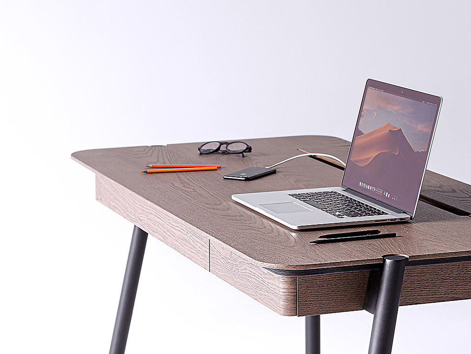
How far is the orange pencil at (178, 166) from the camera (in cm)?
349.9
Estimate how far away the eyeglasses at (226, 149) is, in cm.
374.7
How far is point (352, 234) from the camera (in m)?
2.840
